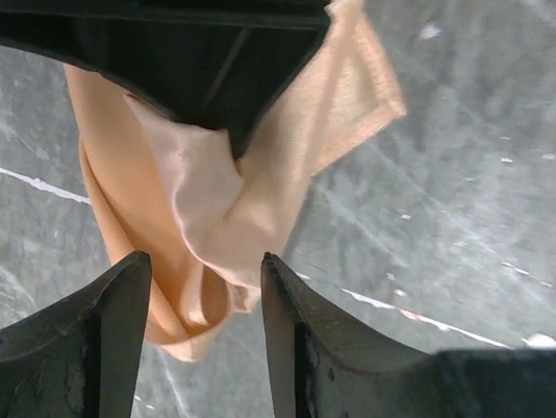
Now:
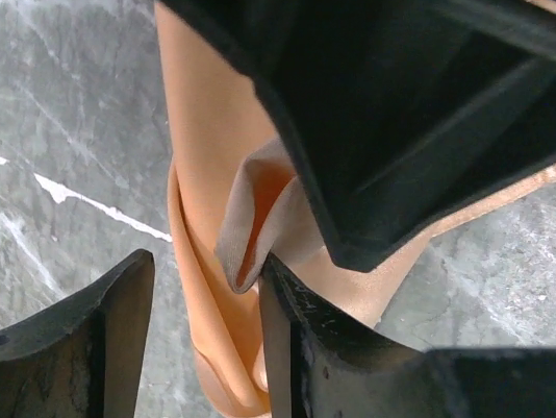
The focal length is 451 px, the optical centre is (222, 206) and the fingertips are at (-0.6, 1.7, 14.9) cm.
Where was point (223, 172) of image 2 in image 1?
[122, 139]
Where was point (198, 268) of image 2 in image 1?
[117, 225]
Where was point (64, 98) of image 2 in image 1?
out of view
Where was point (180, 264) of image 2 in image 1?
[97, 218]
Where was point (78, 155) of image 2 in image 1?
[0, 133]
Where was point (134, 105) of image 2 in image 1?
[46, 81]
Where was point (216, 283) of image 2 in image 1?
[137, 236]
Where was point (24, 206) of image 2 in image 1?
out of view
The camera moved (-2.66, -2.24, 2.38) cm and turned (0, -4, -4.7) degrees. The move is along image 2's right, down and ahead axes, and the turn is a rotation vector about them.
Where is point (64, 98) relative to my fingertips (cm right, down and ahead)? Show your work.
In image 1: out of view, so can't triangulate
Estimated depth ≈ 21.4 cm
Right of the camera = (x - centre x) × depth / focal length = (64 - 222) × 21.4 / 451 = -7.5 cm
Down from the camera = (y - centre y) × depth / focal length = (98 - 206) × 21.4 / 451 = -5.1 cm
From the fingertips = (right, down, depth) - fingertips = (-7.5, -5.1, 21.4) - (-0.6, 1.7, 14.9) = (-6.9, -6.8, 6.5) cm
Is that point where the fingertips would close? no
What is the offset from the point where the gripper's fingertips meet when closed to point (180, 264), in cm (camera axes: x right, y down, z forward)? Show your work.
In image 1: (97, 218)
Lens distortion: small
With the camera's turn undone = (97, 218) rotated by (0, 4, 4.7) degrees = (130, 209)
Parallax in y = 209 - 264 = -55 px
Pixels from centre = 209 - 206 = 3 px
Depth = (focal length × move down - pixels from centre × move ahead) / parallax = (451 × (-2.24) - 3 × 2.38) / (-55) = (-1010.24 - 7.14) / (-55) = -1017.38 / (-55) = 18.5 cm
Right of the camera = (x - centre x) × depth / focal length = (180 - 222) × 18.5 / 451 = -1.7 cm
Down from the camera = (y - centre y) × depth / focal length = (264 - 206) × 18.5 / 451 = 2.4 cm
From the fingertips = (right, down, depth) - fingertips = (-1.7, 2.4, 18.5) - (-0.6, 1.7, 14.9) = (-1.1, 0.7, 3.6) cm
Is that point where the fingertips would close? no
